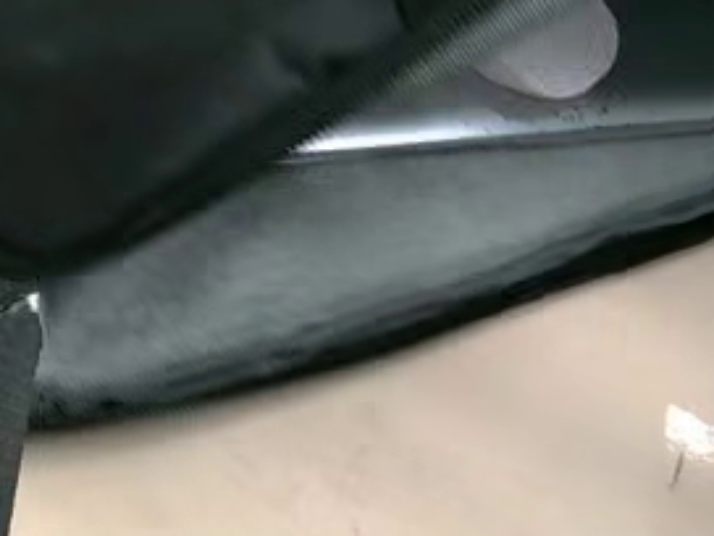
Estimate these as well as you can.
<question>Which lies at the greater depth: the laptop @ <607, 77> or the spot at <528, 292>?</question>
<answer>the laptop @ <607, 77></answer>
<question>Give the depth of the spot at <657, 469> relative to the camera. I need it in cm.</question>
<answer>24.8 centimeters</answer>
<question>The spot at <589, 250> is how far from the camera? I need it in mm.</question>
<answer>290 millimeters</answer>
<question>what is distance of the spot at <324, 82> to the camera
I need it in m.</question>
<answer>0.232 meters</answer>
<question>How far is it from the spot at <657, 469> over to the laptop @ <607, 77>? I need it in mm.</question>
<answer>130 millimeters</answer>
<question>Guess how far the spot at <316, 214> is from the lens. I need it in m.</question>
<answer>0.268 meters</answer>
